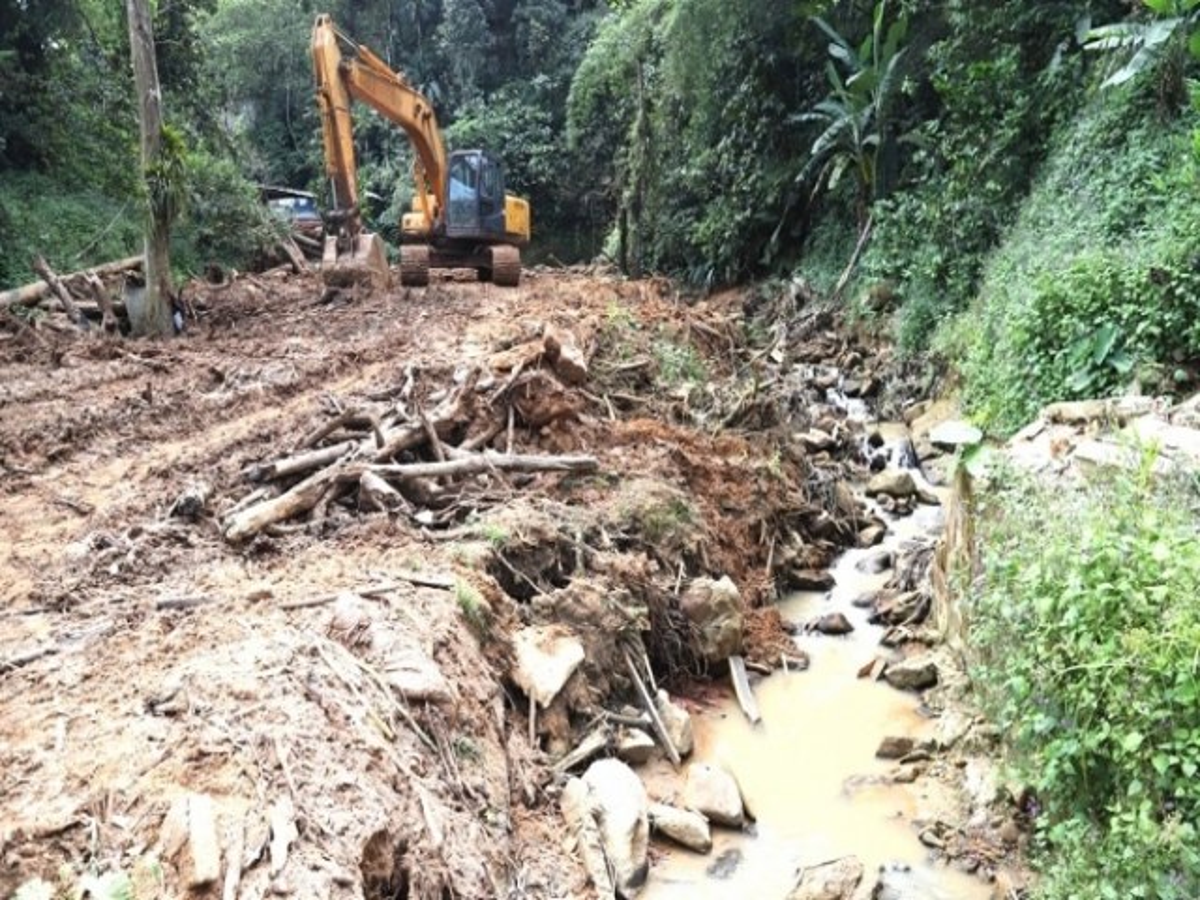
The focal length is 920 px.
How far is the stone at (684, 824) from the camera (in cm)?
464.5
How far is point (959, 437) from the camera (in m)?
5.254
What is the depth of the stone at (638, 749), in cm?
516.0
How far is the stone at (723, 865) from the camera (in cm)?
455.5
